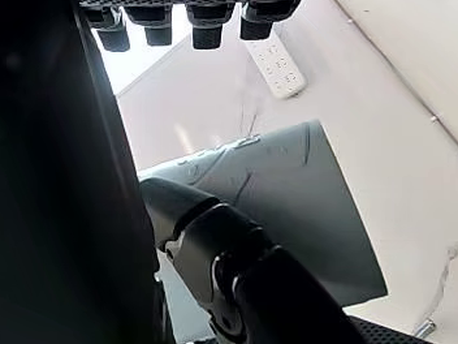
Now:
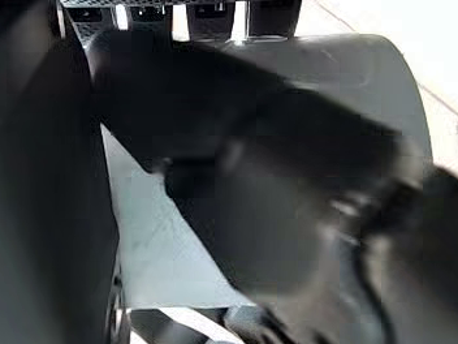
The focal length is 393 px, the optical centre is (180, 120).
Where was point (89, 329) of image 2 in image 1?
on the gripper
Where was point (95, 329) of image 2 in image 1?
on the gripper
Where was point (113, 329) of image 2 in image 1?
on the gripper
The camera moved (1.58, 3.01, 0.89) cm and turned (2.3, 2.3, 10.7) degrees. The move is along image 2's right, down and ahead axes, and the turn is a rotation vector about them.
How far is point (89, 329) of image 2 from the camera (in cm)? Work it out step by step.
Match in image 1: it moves with the camera, so can't triangulate
Depth by eye ≈ 6.3 cm
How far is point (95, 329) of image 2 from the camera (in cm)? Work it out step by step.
Match in image 1: it moves with the camera, so can't triangulate
Depth by eye ≈ 6.4 cm
